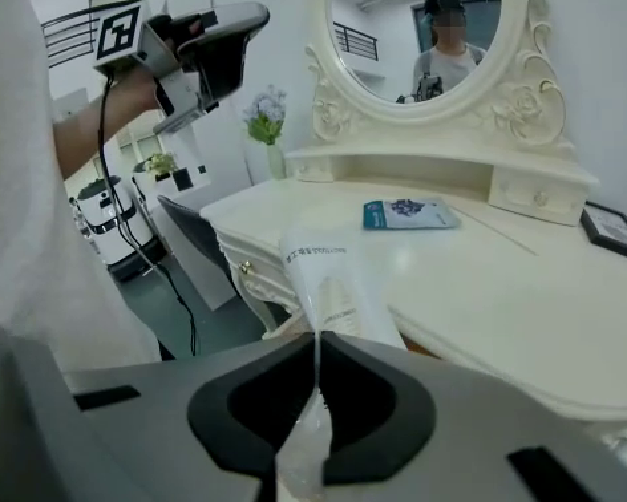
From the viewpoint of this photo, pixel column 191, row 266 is 109.9 centimeters away.
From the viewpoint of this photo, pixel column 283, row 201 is 49.3 centimeters away.
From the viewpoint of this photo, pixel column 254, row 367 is 7.1 centimeters away.
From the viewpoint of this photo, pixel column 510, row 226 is 22.6 centimeters away.
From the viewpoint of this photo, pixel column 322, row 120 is 56.3 centimeters away.
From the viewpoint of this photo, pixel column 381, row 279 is 20.6 centimeters away.
